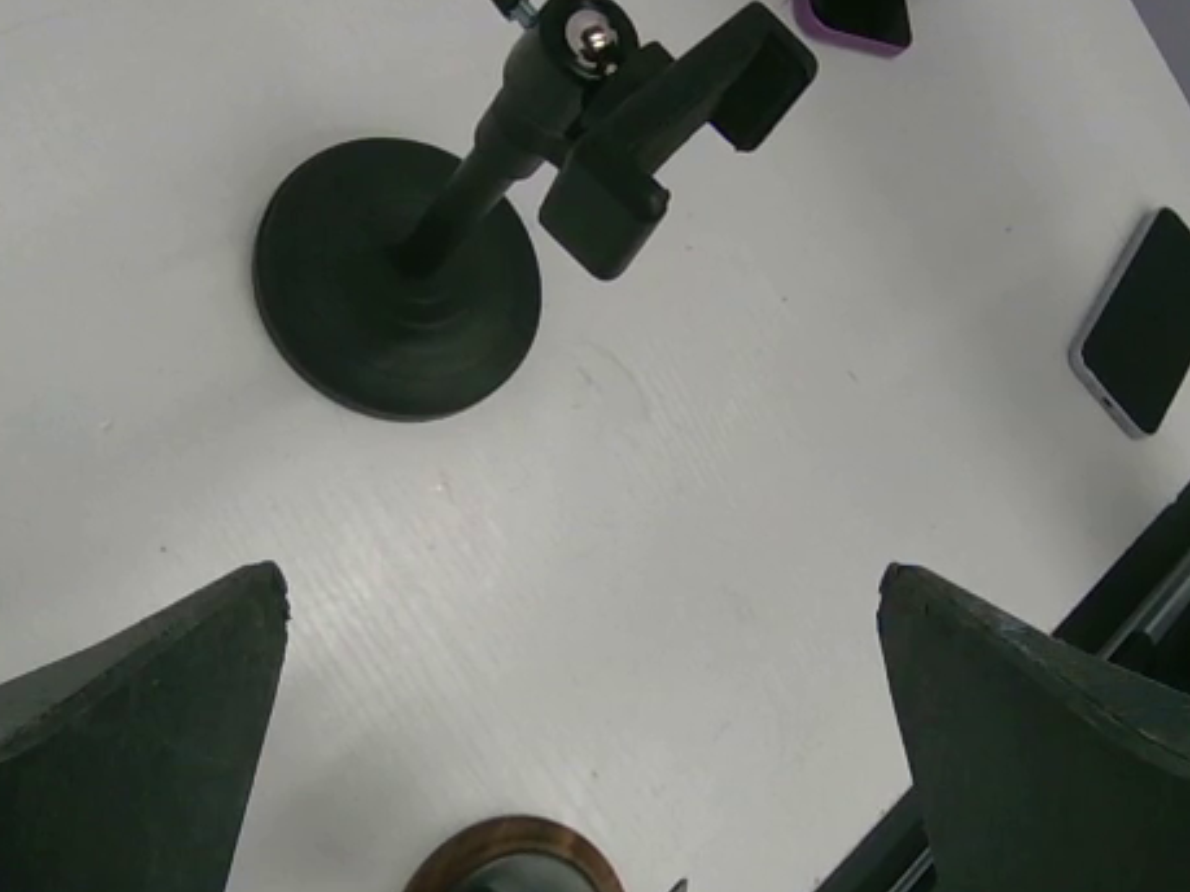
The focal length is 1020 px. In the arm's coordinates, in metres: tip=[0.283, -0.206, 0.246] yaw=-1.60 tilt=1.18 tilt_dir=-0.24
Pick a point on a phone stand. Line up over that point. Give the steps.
Phone stand: pixel (392, 260)
Going straight down, the gripper lands at: (286, 668)
Offset right in the image ≈ 0.024 m
Offset up in the image ≈ 0.149 m
Image right, in the arm's axes = (cos(yaw), sin(yaw)) = (cos(-1.60), sin(-1.60)) = (-0.029, -1.000)
Image up, in the arm's axes = (-sin(yaw), cos(yaw)) = (1.000, -0.029)
Move = offset right × image right + offset up × image up = 0.024 × (-0.029, -1.000) + 0.149 × (1.000, -0.029) = (0.148, -0.028) m
Target = tip + move = (0.283, -0.206) + (0.148, -0.028) = (0.431, -0.234) m
Length of the move = √(0.148² + (-0.028)²) = 0.151 m
Lined up to begin with (within 0.02 m)? 0.151 ≥ 0.02, so no
